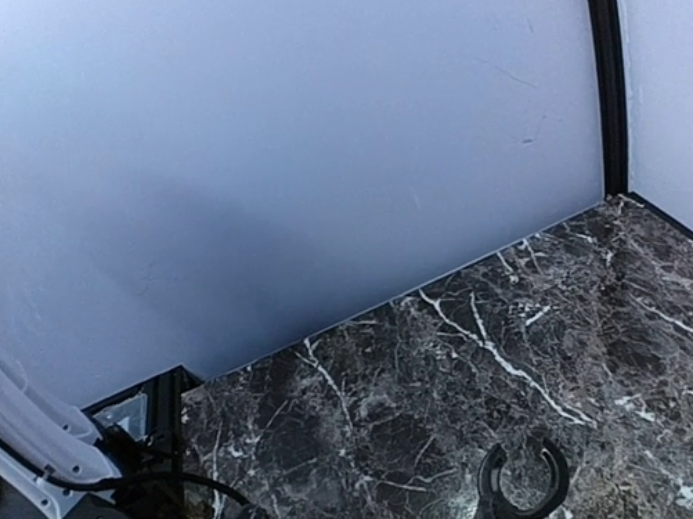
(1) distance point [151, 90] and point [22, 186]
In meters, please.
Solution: 0.196 meters
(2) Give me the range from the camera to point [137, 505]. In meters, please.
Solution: 0.278 meters
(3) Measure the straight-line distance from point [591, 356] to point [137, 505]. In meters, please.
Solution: 0.440 meters
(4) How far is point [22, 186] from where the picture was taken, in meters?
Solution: 0.471 meters
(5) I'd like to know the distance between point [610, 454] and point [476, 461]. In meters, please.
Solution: 0.126 meters
